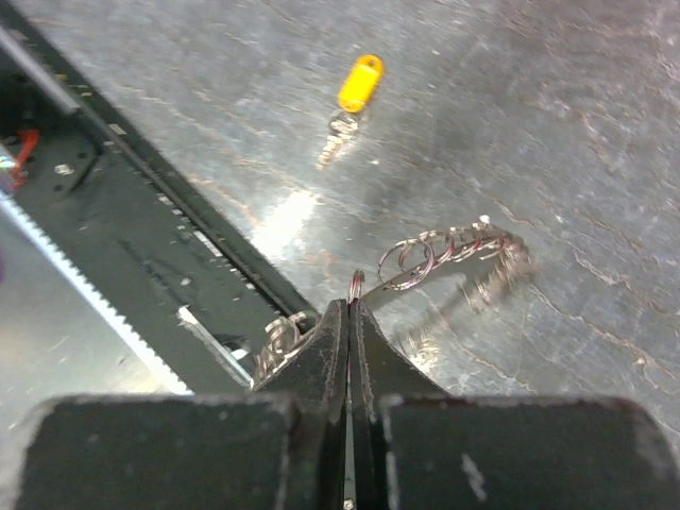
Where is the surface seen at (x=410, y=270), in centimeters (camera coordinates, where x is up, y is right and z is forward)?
(-1.2, 5.8, 37.0)

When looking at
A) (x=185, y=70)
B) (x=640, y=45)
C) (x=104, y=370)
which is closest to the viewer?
(x=640, y=45)

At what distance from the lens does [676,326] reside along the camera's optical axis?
329mm

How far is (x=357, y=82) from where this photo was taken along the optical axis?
14.39 inches

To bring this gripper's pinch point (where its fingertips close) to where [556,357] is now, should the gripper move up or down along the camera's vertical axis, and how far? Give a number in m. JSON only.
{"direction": "down", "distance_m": 0.062}

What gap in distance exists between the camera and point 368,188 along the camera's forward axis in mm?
376

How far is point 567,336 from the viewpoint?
1.136 ft

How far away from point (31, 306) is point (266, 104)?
0.31m

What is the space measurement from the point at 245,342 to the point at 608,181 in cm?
32.1

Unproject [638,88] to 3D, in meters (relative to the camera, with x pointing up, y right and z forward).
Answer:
(0.122, 0.218, 0.324)

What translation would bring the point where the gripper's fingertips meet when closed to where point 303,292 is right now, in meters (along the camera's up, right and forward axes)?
(-0.014, -0.034, 0.245)

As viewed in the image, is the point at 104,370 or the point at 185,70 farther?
the point at 104,370

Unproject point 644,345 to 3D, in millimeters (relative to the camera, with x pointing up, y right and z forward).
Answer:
(-68, 230, 334)

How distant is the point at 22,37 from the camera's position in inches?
17.48

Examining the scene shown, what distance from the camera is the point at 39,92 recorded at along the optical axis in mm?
434

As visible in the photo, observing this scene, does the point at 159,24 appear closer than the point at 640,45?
No

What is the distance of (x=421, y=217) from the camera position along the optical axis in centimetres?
36.6

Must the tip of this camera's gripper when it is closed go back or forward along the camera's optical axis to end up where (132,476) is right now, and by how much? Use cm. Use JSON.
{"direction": "back", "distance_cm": 11.8}

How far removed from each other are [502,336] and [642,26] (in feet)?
0.82

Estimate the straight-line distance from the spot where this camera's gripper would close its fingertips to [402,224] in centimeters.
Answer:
23.0

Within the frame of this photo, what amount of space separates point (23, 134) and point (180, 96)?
15.9cm

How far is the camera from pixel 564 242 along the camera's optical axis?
0.34 meters

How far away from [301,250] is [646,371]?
0.29m

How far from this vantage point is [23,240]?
0.46 m

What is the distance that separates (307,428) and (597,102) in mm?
372

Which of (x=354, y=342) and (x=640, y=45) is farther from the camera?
(x=640, y=45)

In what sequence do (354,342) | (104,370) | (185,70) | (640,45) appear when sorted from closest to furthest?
1. (354,342)
2. (640,45)
3. (185,70)
4. (104,370)
